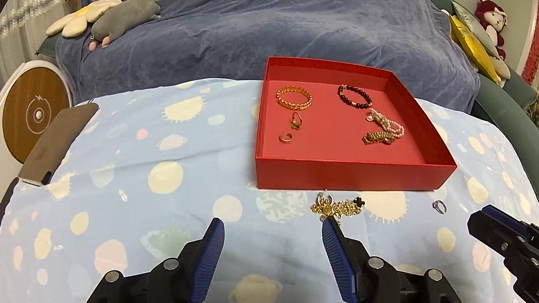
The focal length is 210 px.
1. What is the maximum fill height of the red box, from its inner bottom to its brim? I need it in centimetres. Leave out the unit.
5
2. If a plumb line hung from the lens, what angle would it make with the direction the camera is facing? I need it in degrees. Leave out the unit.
43
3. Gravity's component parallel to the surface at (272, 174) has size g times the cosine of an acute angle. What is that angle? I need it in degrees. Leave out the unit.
2
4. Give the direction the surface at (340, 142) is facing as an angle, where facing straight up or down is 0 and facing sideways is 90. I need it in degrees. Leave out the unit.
2
